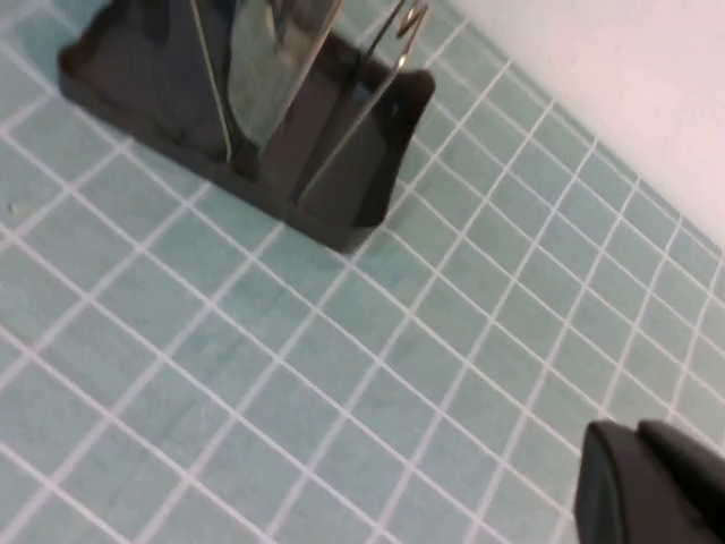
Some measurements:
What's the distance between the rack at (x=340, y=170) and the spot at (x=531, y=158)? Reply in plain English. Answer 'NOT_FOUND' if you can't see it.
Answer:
Straight-line distance, the rack at (x=340, y=170) to the spot at (x=531, y=158): 16.8 cm.
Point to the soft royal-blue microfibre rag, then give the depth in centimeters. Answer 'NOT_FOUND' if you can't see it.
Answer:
NOT_FOUND
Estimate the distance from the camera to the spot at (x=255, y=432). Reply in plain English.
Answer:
The spot at (x=255, y=432) has a depth from the camera of 36.3 cm.
